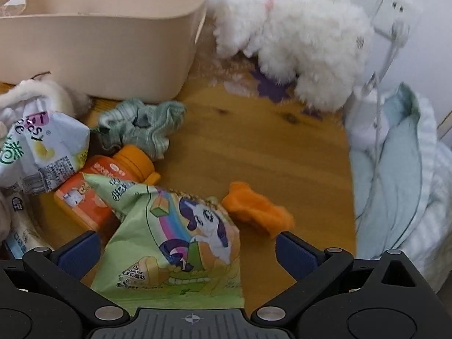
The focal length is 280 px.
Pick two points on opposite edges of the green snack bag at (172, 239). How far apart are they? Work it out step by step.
True size ≈ 8.0 cm
Edge pixels: (107, 244), (238, 236)
Size in pixels = √((238 − 107)² + (244 − 236)²) = 131 px
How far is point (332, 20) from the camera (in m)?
0.249
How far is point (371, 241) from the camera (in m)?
0.300
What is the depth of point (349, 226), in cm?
24.6
